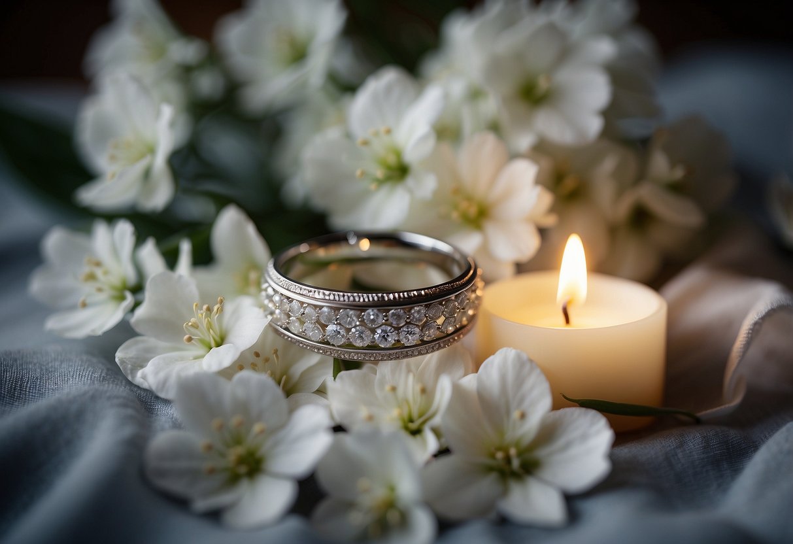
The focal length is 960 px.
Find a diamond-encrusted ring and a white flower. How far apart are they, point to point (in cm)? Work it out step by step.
Diamond-encrusted ring: at (372, 294), depth ≈ 9.4 cm
White flower: at (514, 446), depth ≈ 8.7 cm
Offset across the image ≈ 1.9 cm
Depth offset = 9.4 - 8.7 = 0.7 cm
Total distance = √(offset across the image² + depth offset²) = √(1.9² + 0.7²) = 2.0 cm
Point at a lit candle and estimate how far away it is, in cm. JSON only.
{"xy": [581, 333], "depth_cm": 9.5}
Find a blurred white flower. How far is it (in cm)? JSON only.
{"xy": [238, 448], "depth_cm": 8.4}
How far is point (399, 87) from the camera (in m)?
0.107
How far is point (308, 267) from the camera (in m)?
0.117
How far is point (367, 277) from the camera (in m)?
0.112
